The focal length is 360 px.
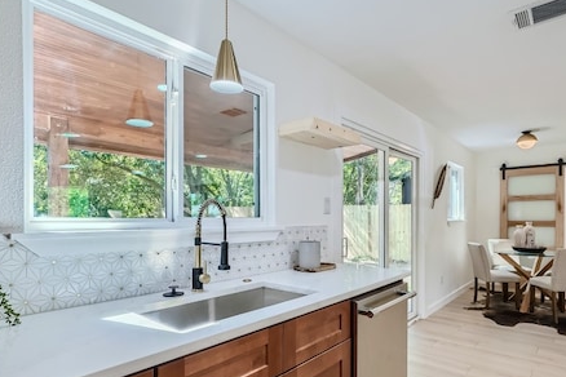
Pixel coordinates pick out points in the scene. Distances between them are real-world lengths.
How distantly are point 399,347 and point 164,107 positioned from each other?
1764 mm

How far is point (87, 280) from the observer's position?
138 cm

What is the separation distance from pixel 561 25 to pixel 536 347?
2706 millimetres

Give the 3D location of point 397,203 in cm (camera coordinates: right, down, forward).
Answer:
(128, 17, 386)

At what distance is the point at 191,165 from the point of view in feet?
6.06

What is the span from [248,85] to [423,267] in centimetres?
308

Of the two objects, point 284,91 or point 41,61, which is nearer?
point 41,61

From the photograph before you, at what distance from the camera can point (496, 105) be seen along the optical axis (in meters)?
3.63

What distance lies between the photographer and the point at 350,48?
8.29ft

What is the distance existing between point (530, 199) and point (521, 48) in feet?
14.1

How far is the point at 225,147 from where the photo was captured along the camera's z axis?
2.03 m

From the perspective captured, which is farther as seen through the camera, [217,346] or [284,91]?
[284,91]

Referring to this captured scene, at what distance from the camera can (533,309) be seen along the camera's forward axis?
413 centimetres

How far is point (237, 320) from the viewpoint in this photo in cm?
114

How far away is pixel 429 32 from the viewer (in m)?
2.28

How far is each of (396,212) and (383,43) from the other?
1936 mm

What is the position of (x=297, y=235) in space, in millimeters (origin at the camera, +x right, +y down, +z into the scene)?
(106, 316, 2325)

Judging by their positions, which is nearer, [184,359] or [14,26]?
[184,359]

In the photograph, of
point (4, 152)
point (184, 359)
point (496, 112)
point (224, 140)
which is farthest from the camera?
point (496, 112)

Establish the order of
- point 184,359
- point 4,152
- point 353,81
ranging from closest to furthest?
point 184,359
point 4,152
point 353,81

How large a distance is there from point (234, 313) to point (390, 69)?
2193 mm

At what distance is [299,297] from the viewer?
159 cm

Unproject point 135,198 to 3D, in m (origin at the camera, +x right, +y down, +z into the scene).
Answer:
(-0.64, 0.05, 1.64)
